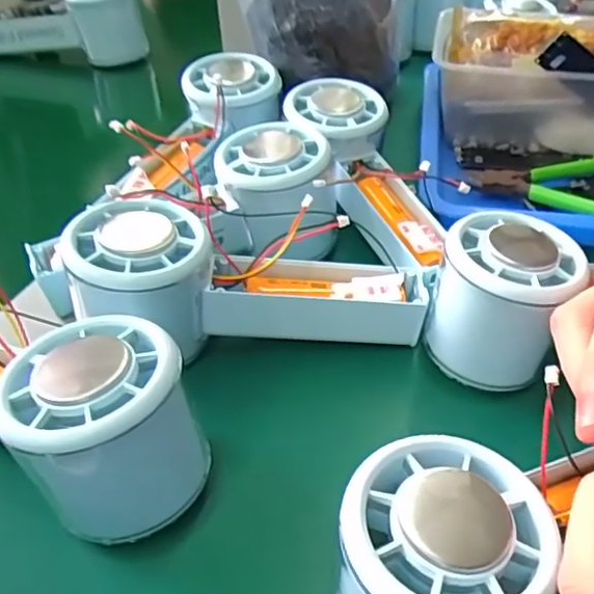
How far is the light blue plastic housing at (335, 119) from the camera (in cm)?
35.3
